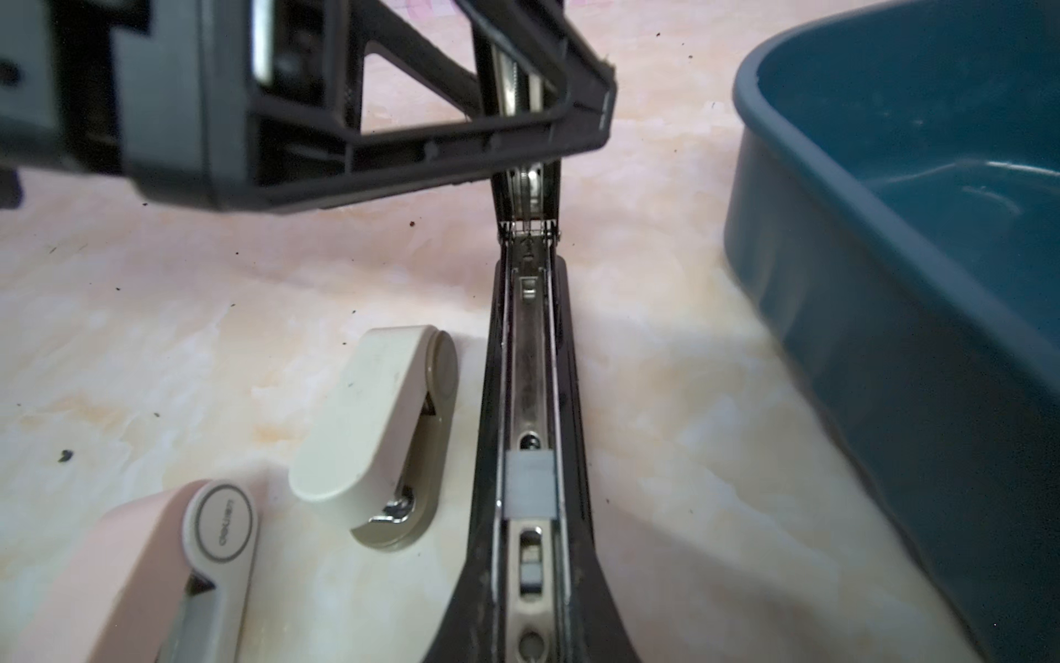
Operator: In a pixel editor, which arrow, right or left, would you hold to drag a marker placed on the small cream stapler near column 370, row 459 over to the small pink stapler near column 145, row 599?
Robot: left
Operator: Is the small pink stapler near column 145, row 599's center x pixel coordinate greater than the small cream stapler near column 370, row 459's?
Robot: no
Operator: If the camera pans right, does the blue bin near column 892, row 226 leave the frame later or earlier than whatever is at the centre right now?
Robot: later
